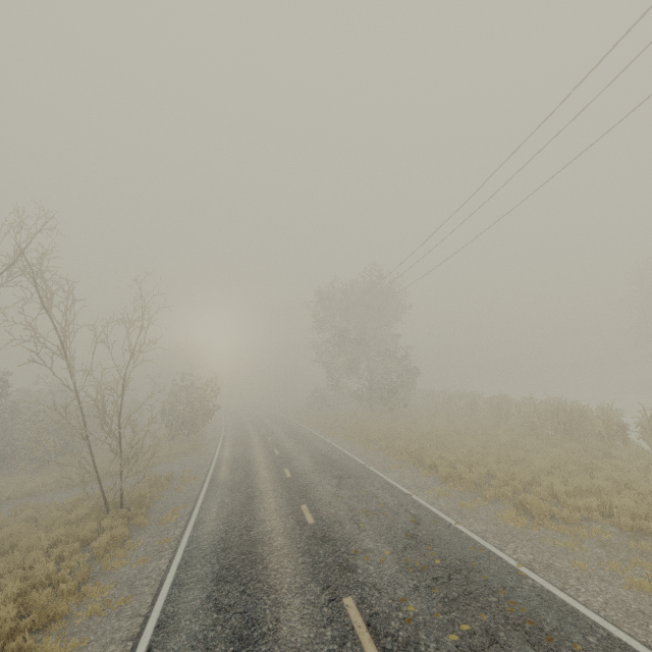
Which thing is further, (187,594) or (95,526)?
(95,526)

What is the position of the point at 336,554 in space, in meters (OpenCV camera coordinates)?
(0.25, 5.39, 7.69)

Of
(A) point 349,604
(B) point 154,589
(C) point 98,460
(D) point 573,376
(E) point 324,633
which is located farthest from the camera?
(D) point 573,376

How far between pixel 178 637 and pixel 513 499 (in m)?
9.64

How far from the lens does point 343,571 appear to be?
23.0 ft

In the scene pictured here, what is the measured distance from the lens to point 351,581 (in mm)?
6645

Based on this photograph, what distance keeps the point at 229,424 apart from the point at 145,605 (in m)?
31.9

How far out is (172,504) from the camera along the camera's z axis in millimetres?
13242

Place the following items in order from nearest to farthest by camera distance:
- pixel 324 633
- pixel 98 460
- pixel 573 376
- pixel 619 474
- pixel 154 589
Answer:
pixel 324 633 < pixel 154 589 < pixel 619 474 < pixel 98 460 < pixel 573 376

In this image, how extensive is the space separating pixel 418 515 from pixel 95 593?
27.0 feet

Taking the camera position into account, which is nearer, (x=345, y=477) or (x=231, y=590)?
(x=231, y=590)

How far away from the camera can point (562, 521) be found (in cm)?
859

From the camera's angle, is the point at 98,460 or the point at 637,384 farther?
the point at 637,384

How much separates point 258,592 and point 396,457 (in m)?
10.8

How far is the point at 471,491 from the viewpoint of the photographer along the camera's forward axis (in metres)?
11.3

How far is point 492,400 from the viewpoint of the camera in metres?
22.3

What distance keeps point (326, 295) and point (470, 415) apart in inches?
689

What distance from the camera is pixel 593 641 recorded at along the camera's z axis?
15.8 feet

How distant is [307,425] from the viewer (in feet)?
101

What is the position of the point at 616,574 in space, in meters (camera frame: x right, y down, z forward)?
(5.74, 4.90, 6.43)
